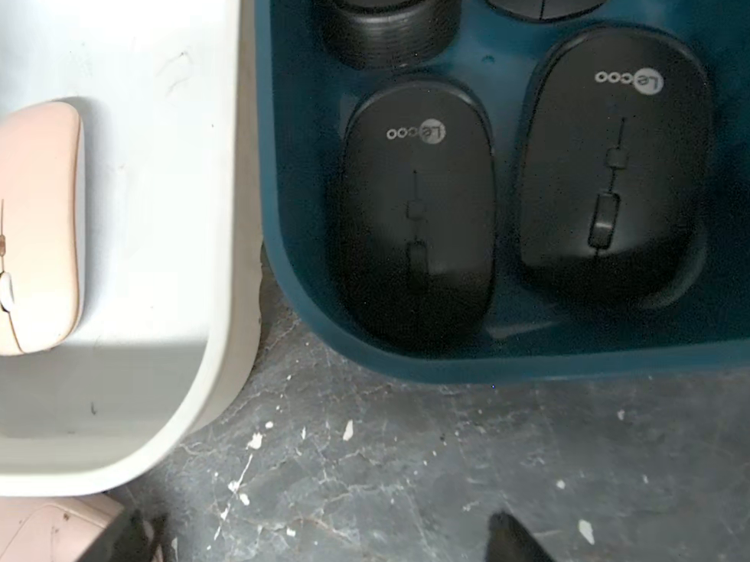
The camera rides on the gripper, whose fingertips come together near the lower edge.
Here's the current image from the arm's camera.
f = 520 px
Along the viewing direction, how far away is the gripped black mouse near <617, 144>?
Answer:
17.0 centimetres.
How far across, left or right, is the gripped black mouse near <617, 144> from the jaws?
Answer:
Right 9.6 centimetres.
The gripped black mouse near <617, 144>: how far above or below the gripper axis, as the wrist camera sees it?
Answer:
Up 3.9 centimetres.
